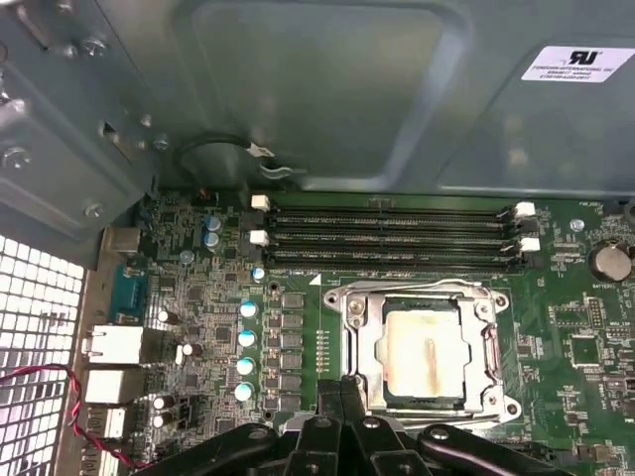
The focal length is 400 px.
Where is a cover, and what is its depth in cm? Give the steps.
Location: (362, 342)
Opposite edges: (342, 356), (499, 353)
Apparent span = √((499 - 342)² + (356 - 353)²) = 157 px
Real span ≈ 8.3 cm
Distance = focal length · real span / apparent span = 400 · 8.3 / 157 = 21.1 cm
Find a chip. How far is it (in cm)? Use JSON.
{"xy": [426, 349], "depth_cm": 20.3}
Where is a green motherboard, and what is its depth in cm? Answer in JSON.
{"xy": [585, 338], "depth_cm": 21.5}
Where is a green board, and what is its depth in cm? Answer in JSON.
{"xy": [299, 328], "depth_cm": 20.8}
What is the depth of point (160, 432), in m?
0.19
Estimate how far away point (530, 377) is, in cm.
20.8
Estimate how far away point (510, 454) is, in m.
0.10
